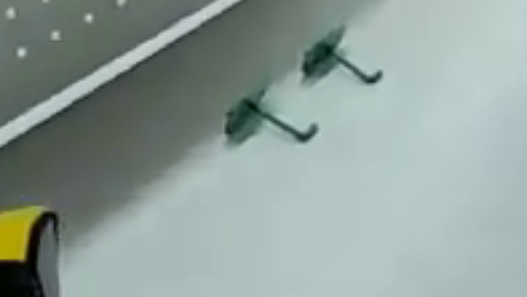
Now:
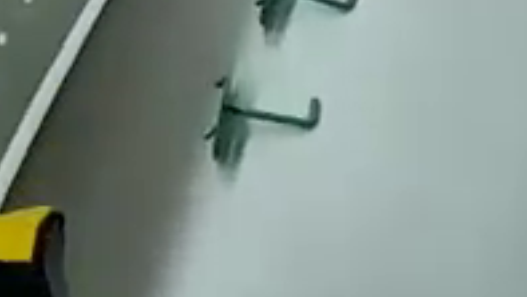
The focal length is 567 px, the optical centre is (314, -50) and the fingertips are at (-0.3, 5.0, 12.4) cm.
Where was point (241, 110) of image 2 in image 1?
[261, 111]
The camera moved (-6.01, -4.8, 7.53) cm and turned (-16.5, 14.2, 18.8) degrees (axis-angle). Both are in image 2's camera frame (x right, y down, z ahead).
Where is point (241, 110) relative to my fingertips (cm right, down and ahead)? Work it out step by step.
Match in image 1: (261, 111)
Lens distortion: small
Corrected for the turn = (261, 111) rotated by (16.5, -14.2, -18.8) degrees = (150, -19)
Shift in y = -19 - 110 = -129 px
Pixels from centre = -19 - (-50) = 31 px
Depth = (focal length × move down - pixels from centre × move ahead) / shift = (567 × (-4.8) - 31 × 7.53) / (-129) = (-2721.6 - 233.43) / (-129) = -2955.03 / (-129) = 22.9 cm
Right of the camera ≈ -3.0 cm
Down from the camera ≈ 6.7 cm
Offset = (right, down, depth) - fingertips = (-3.0, 6.7, 22.9) - (-0.3, 5.0, 12.4) = (-2.7, 1.7, 10.5) cm
If I closed now, would that point be between the fingertips? no
